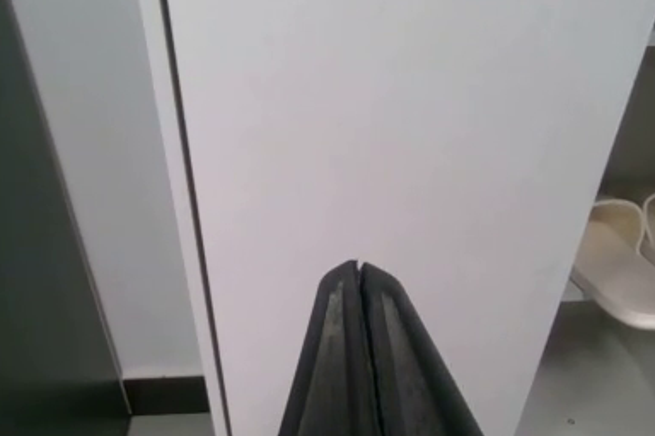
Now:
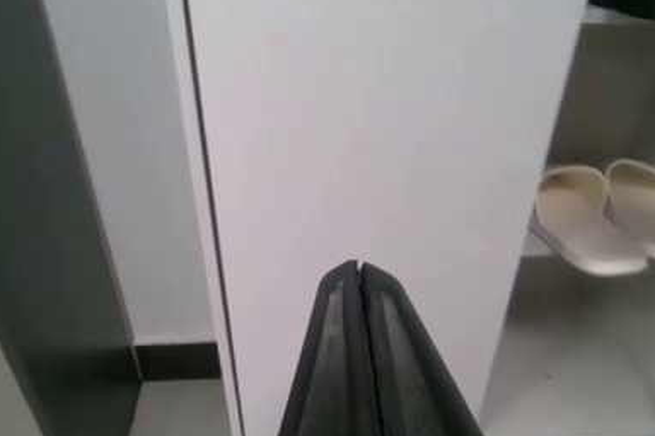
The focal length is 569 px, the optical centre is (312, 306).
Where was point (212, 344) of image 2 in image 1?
[202, 376]
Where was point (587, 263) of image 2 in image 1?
[628, 314]
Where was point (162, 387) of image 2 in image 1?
[154, 422]
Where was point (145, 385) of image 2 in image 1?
[135, 420]
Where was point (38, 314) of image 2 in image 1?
[9, 364]
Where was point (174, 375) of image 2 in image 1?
[167, 409]
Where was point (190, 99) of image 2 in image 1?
[174, 138]
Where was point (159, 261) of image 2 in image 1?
[149, 291]
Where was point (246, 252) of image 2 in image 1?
[242, 308]
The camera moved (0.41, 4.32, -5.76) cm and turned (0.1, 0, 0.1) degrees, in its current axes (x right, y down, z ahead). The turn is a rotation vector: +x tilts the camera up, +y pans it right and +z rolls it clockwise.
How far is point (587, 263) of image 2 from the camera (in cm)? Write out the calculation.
In image 1: (628, 314)
Lens distortion: small
With the camera's turn undone = (628, 314) rotated by (-0.1, 0, -0.1) degrees = (628, 314)
Shift in y = 314 − 263 = 51 px
Pixels from centre = 314 − 306 = 8 px
Depth = (focal length × move down − pixels from centre × move ahead) / shift = (569 × 4.32 − 8 × (-5.76)) / 51 = (2458.08 − (-46.08)) / 51 = 2504.16 / 51 = 49.1 cm
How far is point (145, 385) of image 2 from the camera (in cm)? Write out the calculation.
In image 1: (135, 420)
Lens distortion: small
With the camera's turn undone = (135, 420) rotated by (-0.1, 0, -0.1) degrees = (135, 421)
Shift in y = 421 − 385 = 36 px
Pixels from centre = 421 − 306 = 115 px
Depth = (focal length × move down − pixels from centre × move ahead) / shift = (569 × 4.32 − 115 × (-5.76)) / 36 = (2458.08 − (-662.4)) / 36 = 3120.48 / 36 = 86.7 cm
